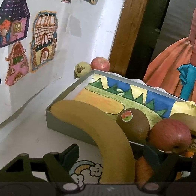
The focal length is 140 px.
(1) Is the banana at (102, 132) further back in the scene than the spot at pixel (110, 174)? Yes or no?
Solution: yes
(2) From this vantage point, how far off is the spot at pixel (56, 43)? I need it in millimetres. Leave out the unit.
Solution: 260
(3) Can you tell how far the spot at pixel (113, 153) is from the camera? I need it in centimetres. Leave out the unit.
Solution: 14
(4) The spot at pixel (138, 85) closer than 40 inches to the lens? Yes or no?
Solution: yes
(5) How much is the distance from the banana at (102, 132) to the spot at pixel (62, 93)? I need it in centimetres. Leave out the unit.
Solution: 14
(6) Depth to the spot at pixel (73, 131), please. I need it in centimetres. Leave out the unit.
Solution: 21
